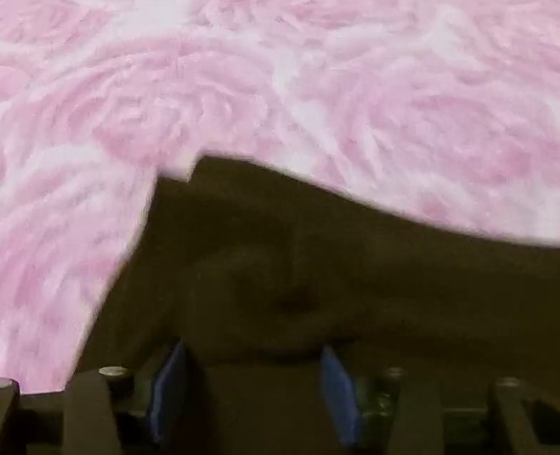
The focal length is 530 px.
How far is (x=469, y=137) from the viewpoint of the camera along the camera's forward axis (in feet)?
0.747

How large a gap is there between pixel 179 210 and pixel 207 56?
11.7 centimetres

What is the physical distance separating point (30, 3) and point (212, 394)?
290mm

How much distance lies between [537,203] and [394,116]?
0.250 ft

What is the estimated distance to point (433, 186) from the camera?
0.699 feet

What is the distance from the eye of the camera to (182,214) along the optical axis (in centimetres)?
18.1

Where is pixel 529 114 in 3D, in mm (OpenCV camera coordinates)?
(123, -55, 235)

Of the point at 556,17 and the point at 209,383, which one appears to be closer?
the point at 209,383

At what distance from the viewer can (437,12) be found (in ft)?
0.912

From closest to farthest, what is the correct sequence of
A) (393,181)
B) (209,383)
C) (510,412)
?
(510,412) < (209,383) < (393,181)

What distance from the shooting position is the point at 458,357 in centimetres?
15.0

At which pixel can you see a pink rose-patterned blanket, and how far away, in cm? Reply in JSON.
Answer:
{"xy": [265, 53], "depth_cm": 26.4}

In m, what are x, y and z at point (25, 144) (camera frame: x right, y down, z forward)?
(-0.124, -0.041, 0.235)

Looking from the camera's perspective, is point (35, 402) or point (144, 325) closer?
point (35, 402)

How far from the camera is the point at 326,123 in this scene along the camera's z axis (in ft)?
0.772

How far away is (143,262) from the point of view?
0.171 meters

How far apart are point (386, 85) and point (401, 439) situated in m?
0.202

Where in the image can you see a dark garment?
(406, 266)

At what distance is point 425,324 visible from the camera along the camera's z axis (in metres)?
0.155
